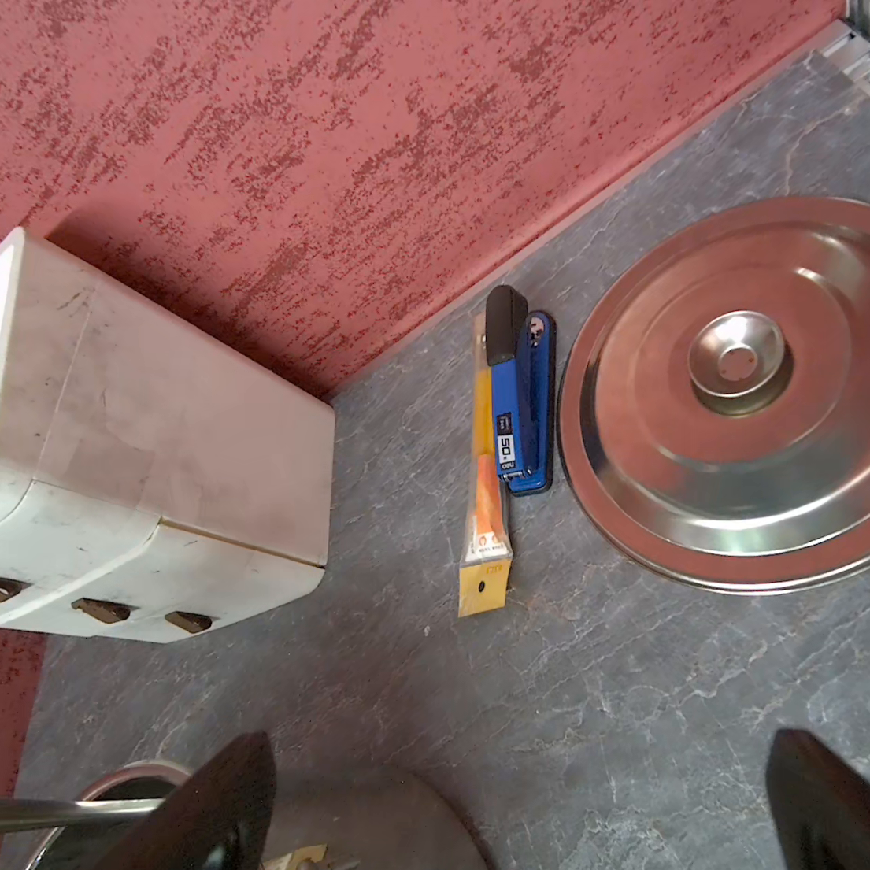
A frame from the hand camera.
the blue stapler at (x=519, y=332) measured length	15 cm
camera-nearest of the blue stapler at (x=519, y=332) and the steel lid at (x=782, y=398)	the steel lid
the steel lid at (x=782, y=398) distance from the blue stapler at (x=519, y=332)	19 cm
